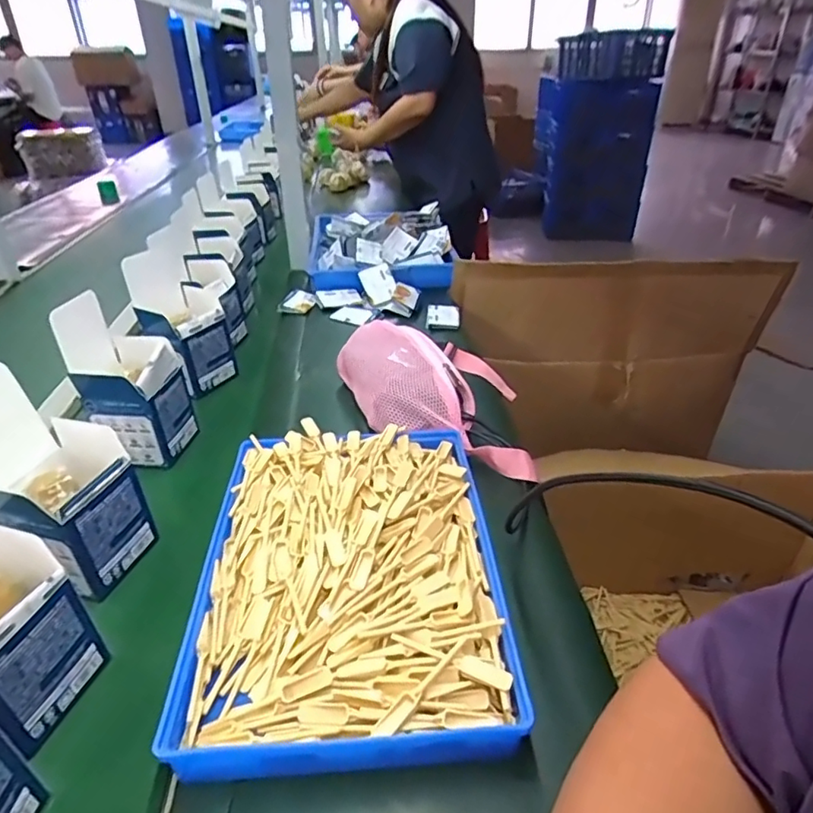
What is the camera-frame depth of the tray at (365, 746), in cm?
47.9
